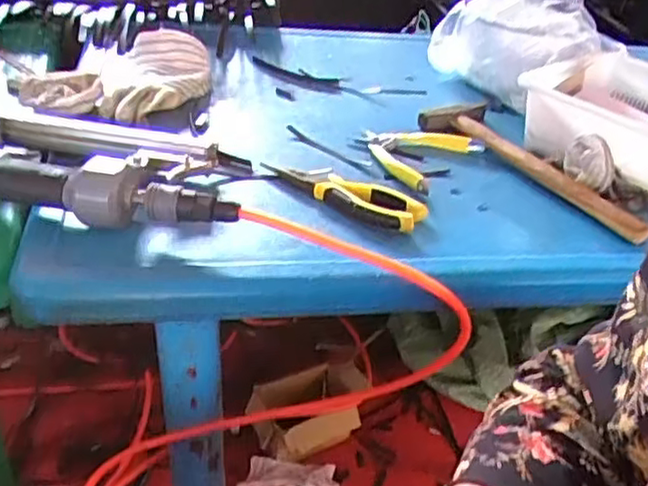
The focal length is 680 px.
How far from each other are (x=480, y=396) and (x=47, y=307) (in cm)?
77.7

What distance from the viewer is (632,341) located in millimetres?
282

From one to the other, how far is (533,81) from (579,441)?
0.53 metres

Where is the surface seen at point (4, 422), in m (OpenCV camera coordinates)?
(-0.506, 0.283, 1.084)

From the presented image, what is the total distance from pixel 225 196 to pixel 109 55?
0.42 metres

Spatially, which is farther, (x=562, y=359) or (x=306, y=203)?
(x=306, y=203)

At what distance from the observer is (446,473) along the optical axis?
1062 millimetres

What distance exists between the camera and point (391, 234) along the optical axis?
23.10 inches

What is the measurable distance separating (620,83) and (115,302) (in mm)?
644

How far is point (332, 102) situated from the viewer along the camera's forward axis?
0.85 m

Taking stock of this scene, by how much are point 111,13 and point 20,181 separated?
21.77 inches

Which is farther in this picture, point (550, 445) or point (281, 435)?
point (281, 435)

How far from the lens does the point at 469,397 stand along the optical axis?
110.5 centimetres

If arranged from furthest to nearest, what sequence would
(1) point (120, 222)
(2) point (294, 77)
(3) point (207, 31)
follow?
(3) point (207, 31) → (2) point (294, 77) → (1) point (120, 222)

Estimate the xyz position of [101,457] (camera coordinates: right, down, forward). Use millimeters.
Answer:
(-337, 324, 1034)

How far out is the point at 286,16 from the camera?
1.08 metres

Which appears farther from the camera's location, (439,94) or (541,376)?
(439,94)

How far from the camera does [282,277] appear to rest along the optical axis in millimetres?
535

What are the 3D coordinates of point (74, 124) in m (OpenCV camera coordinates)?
(-0.236, -0.112, 0.648)

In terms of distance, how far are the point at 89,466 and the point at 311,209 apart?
641 mm

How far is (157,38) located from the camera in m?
0.85

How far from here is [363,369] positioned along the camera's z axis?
1.08 metres

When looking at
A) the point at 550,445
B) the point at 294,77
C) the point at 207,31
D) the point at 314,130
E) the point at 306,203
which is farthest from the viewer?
the point at 207,31
